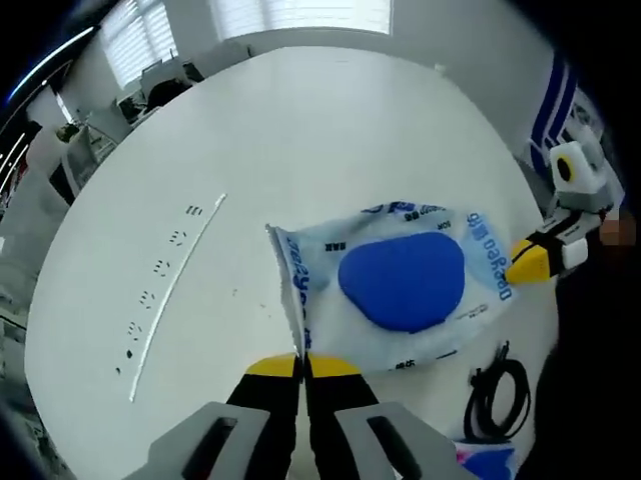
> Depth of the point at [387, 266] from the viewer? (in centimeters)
That's 17.2 centimeters.
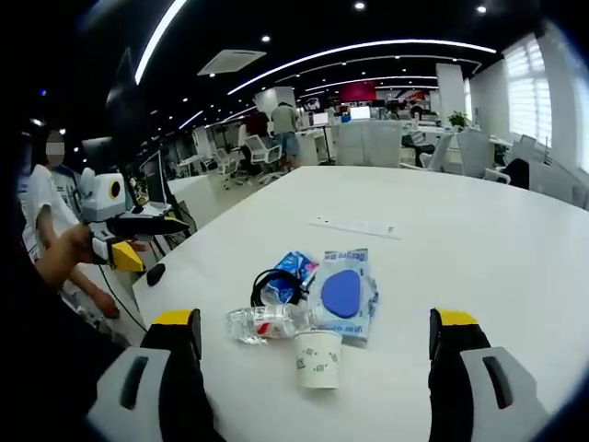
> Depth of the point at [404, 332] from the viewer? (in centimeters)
That's 27.8 centimeters.
